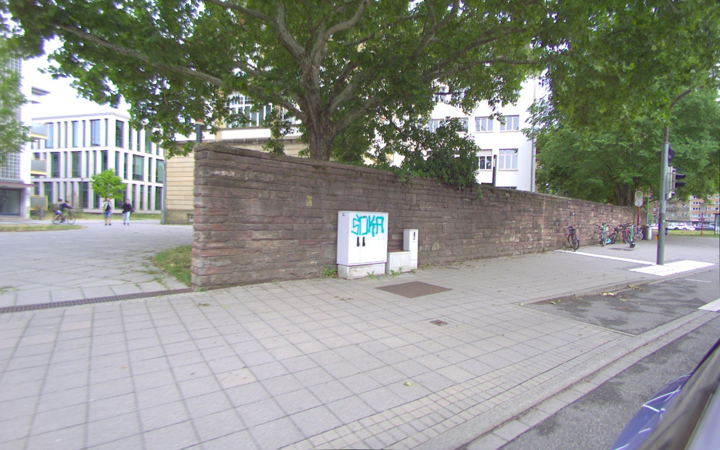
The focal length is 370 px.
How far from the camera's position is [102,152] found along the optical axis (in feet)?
157

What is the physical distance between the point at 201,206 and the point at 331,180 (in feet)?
8.84

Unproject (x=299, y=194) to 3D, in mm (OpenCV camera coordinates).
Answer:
(-1095, -500, 7274)

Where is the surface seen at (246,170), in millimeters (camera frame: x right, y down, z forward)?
(-1895, -856, 6519)

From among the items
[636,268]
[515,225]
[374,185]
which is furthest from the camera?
[515,225]

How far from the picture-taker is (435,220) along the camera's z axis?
10.1 meters

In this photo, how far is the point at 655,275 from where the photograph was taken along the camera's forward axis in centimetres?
1006

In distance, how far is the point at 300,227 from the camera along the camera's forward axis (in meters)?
7.32

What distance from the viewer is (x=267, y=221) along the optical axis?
6.85m

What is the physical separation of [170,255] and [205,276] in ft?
11.5

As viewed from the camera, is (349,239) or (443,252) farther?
(443,252)

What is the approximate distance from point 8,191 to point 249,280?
3412 centimetres

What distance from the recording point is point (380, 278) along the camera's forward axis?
25.0 feet

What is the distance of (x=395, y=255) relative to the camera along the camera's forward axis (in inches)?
332

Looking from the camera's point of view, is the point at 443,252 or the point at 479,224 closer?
the point at 443,252

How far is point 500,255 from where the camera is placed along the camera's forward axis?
1254cm

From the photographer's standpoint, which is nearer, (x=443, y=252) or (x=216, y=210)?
(x=216, y=210)

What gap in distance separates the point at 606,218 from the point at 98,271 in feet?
78.8

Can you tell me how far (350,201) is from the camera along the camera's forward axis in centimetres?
814

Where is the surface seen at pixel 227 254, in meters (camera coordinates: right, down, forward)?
(-2.19, 0.55, 6.36)

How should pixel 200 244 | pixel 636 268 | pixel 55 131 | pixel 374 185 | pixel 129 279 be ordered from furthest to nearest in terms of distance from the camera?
pixel 55 131, pixel 636 268, pixel 374 185, pixel 129 279, pixel 200 244

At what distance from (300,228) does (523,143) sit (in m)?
33.0

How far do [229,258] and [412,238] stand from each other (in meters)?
4.44
